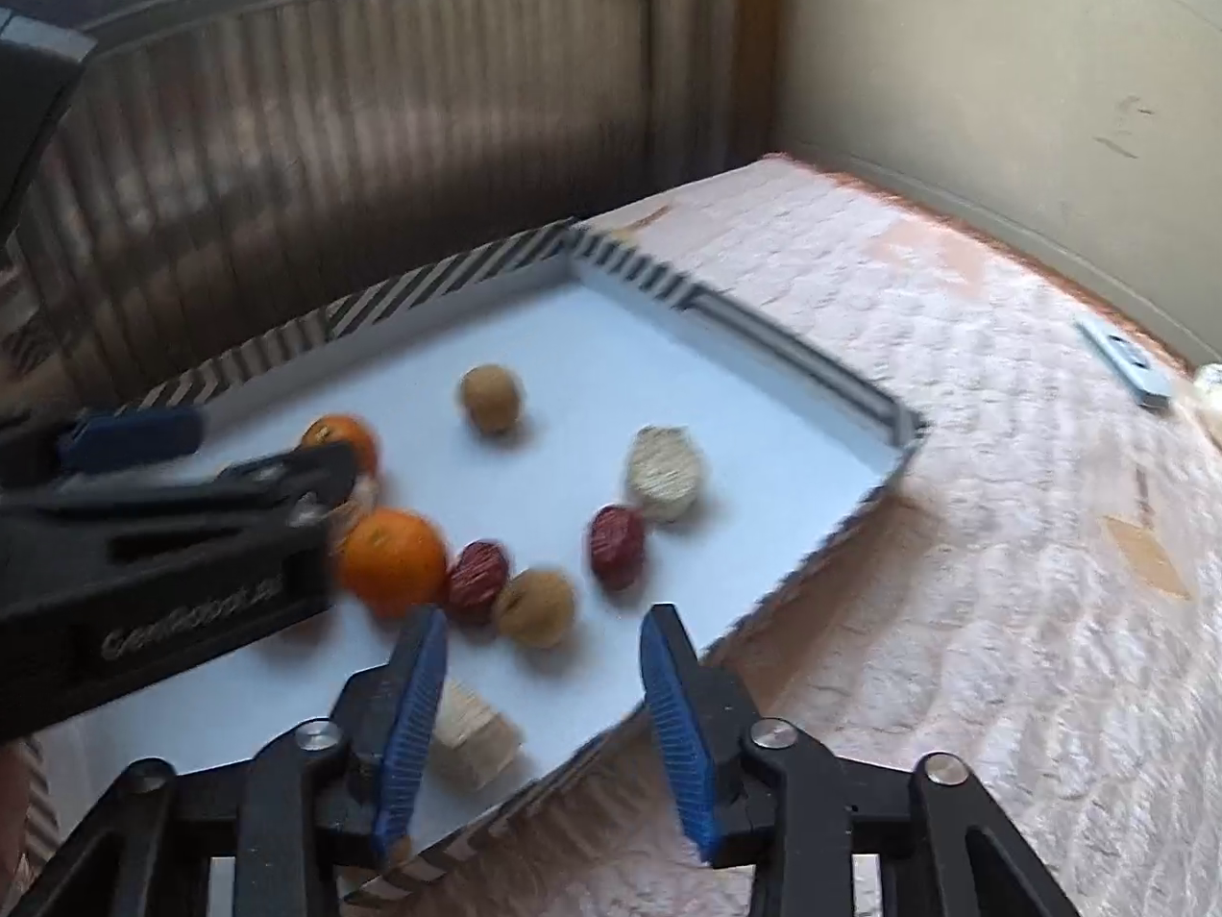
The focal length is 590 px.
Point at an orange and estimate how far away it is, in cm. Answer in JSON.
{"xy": [392, 563], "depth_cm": 17.1}
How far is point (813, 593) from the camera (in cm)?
18.4
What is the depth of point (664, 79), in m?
0.55
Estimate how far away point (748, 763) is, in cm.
7.1
